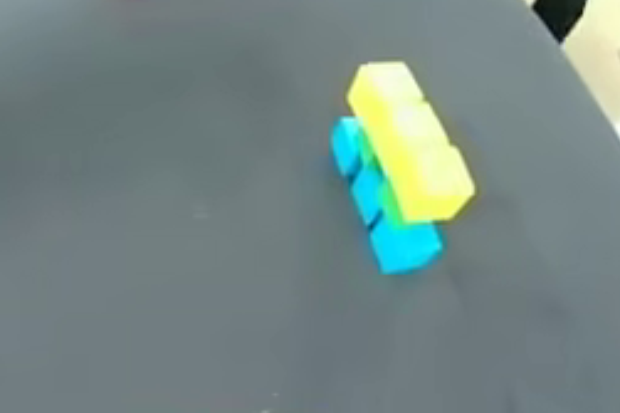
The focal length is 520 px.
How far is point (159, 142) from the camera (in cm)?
34.5
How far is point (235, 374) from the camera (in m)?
0.287
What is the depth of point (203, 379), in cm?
28.3
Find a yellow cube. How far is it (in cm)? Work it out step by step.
Position in the image: (433, 186)
Opposite edges: (418, 151), (445, 218)
Apparent size = sqrt((445 - 418)**2 + (218 - 151)**2) = 72 px
Real size ~ 3.8 cm
Depth = focal length * real size / apparent size = 520 * 3.8 / 72 = 27.4 cm
